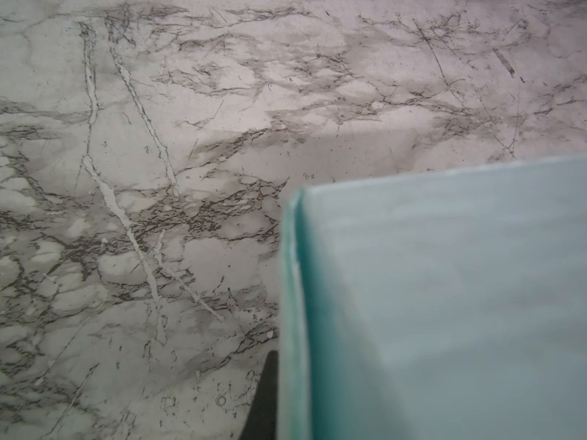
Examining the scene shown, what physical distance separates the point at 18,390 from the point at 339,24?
0.417 meters

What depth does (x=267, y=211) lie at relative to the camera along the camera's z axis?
0.204 meters

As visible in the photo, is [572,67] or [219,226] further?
[572,67]

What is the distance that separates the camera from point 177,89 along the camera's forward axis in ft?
0.771

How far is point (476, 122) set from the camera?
277 millimetres

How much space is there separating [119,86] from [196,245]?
16.6cm

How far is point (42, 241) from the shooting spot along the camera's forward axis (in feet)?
0.560

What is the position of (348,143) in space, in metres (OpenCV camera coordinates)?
(0.053, -0.069, 0.242)

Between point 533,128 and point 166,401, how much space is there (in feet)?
1.396

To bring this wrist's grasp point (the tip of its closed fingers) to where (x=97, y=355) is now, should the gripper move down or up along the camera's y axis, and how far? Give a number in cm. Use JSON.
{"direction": "down", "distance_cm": 2.9}

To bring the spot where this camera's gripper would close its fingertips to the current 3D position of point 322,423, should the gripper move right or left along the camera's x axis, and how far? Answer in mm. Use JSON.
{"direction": "right", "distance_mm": 18}

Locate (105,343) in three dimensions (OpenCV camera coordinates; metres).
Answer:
(-0.124, 0.076, 0.155)

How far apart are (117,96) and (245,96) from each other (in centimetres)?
11.6

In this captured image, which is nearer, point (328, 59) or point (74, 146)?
point (74, 146)

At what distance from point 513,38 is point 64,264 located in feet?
1.799

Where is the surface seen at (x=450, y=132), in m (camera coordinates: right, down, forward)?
(0.164, -0.085, 0.266)

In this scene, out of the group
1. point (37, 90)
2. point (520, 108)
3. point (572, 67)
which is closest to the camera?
point (37, 90)

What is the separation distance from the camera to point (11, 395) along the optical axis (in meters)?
0.139

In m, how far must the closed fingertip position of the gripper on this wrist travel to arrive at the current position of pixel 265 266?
0.099

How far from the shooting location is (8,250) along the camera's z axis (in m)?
0.166

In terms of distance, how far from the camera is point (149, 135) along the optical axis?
0.700 feet

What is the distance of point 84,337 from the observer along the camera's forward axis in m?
0.155

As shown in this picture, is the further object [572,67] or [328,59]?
[572,67]

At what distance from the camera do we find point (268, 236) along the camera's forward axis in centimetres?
19.7

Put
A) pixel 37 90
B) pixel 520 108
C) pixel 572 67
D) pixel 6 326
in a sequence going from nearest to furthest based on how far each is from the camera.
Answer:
pixel 6 326
pixel 37 90
pixel 520 108
pixel 572 67

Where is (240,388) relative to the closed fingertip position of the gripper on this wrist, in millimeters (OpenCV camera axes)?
(-31, 51, 65)

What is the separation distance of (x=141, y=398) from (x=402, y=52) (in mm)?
396
